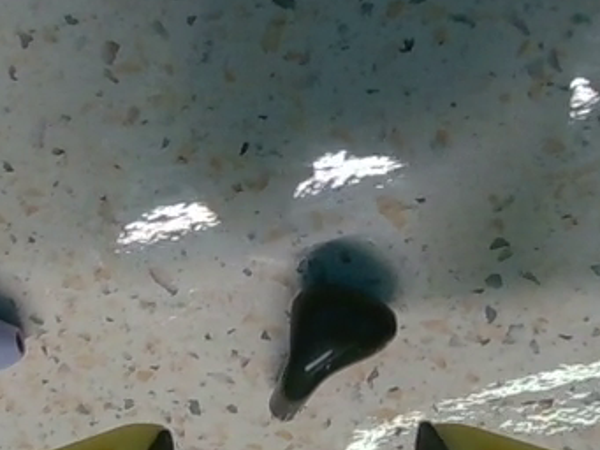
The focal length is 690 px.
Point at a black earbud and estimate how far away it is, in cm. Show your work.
Location: (342, 326)
Endpoints: (292, 309), (338, 369)
Size in the image = √((338 − 292)² + (369 − 309)²) = 76 px
True size ≈ 1.2 cm
Distance from the camera = focal length × true size / size in the image = 690 × 1.2 / 76 = 10.9 cm
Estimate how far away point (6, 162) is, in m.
0.11
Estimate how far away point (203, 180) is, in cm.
10.5
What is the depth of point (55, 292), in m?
0.12
